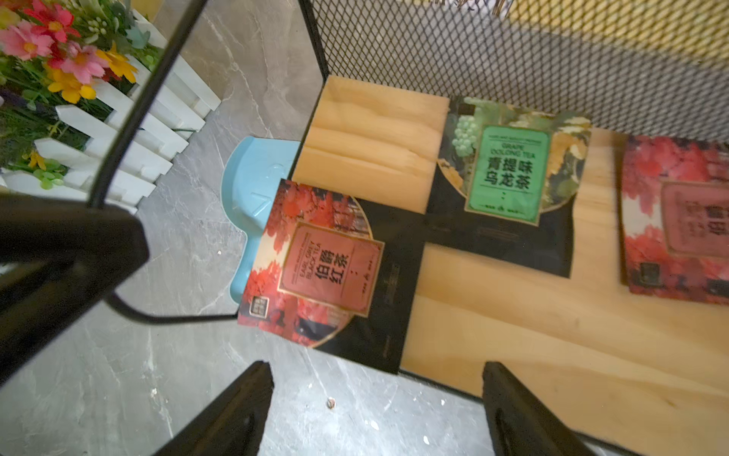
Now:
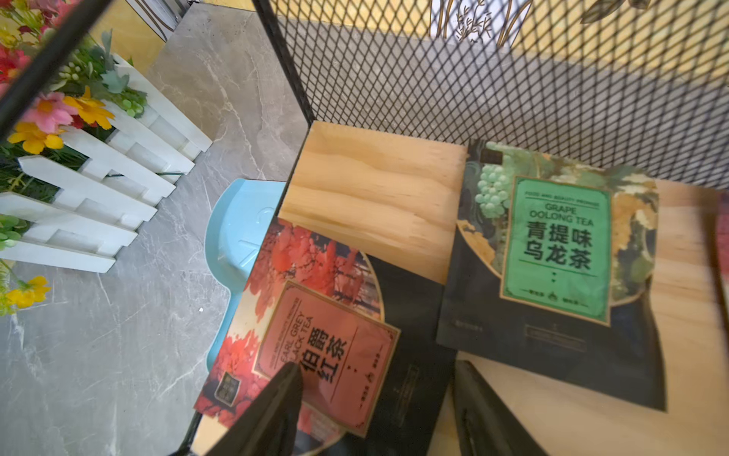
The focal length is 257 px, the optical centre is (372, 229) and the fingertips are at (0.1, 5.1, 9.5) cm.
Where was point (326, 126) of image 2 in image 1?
[339, 80]
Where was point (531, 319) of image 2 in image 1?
[484, 223]
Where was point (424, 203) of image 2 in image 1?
[416, 141]
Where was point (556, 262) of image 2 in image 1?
[506, 185]
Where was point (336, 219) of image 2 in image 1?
[348, 157]
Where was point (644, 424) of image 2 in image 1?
[555, 286]
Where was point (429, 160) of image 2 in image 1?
[422, 109]
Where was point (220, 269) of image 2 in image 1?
[236, 218]
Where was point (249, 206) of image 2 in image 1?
[259, 162]
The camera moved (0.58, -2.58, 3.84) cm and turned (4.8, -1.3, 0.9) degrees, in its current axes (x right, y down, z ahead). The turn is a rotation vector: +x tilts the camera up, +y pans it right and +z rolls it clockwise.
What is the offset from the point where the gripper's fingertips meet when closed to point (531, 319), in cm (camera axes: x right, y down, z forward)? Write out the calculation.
Same point in image 1: (484, 223)
Lens distortion: small, but non-square pixels can throw off triangulation
Depth by eye ≈ 8.7 cm
Right of the camera ≈ 5.4 cm
Down from the camera ≈ 2.8 cm
Offset = (right, down, depth) - fingertips = (5.4, 2.8, 8.7) - (0.1, 5.1, 9.5) = (5.3, -2.3, -0.8) cm
Is that point where the fingertips would close? no
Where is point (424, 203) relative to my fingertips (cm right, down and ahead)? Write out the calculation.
Same point in image 1: (416, 141)
Lens distortion: small, but non-square pixels can throw off triangulation
Depth by eye ≈ 10.9 cm
Right of the camera = (x - centre x) · depth / focal length = (424 - 372) · 10.9 / 257 = 2.2 cm
Down from the camera = (y - centre y) · depth / focal length = (203 - 229) · 10.9 / 257 = -1.1 cm
Offset = (right, down, depth) - fingertips = (2.2, -1.1, 10.9) - (0.1, 5.1, 9.5) = (2.1, -6.2, 1.4) cm
Is that point where the fingertips would close? no
